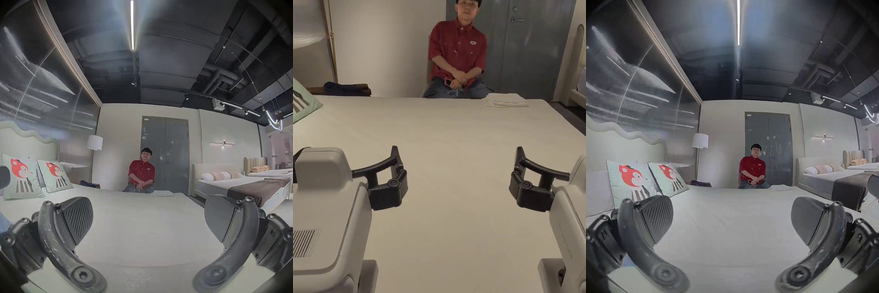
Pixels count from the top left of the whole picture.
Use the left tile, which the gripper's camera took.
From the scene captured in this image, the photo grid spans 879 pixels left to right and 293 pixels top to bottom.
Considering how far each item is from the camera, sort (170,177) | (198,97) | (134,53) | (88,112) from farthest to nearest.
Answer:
(198,97) > (170,177) > (88,112) > (134,53)

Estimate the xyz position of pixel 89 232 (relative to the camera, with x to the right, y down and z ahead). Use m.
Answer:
(-0.292, 0.433, 0.383)

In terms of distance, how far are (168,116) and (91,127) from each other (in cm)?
229.4

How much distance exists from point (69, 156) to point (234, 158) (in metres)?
4.78

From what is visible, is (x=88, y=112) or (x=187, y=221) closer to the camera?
(x=187, y=221)

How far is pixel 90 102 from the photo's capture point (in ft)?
8.30

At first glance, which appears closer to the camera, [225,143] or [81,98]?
[81,98]

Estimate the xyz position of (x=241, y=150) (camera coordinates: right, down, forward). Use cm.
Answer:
(356.0, 13.8, 304.8)

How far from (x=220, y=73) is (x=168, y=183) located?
3789 millimetres

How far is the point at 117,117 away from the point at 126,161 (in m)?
1.39

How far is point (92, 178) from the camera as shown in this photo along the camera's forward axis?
2.78m

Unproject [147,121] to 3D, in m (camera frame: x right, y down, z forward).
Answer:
(0.008, -0.740, 3.195)

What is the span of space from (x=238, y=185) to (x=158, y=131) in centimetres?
246.6

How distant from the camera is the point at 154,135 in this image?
312.5 centimetres

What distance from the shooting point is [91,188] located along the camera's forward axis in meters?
1.29

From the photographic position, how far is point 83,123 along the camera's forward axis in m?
2.34

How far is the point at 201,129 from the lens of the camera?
10.370 ft

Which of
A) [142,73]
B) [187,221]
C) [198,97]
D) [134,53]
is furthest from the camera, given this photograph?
[198,97]

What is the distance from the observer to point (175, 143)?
10.159 ft

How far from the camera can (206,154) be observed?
9.919ft

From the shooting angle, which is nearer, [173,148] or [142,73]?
[142,73]

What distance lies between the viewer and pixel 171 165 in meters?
2.98

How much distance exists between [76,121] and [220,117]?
4.42 m
